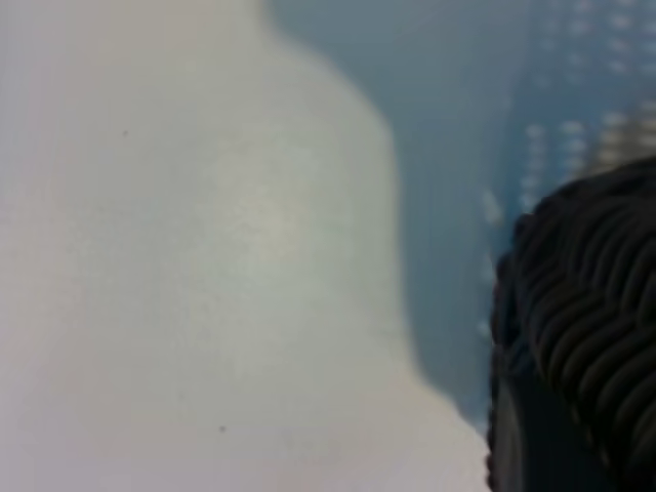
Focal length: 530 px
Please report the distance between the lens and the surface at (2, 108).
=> That's 14.1 cm.
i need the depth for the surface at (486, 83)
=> The surface at (486, 83) sits about 15.7 cm away.
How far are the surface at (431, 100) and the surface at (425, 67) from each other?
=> About 1.0 cm, straight-line.
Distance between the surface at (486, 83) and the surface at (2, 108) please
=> Close to 13.4 cm.
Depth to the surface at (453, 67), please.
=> Around 15.2 cm.
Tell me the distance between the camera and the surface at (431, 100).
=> 15.7 cm.
